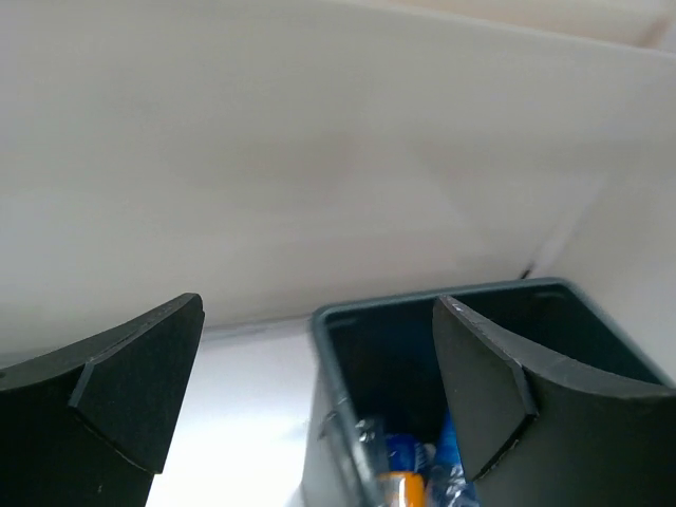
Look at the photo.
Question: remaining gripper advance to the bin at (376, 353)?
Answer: 11.8 centimeters.

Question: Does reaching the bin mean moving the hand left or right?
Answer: Right.

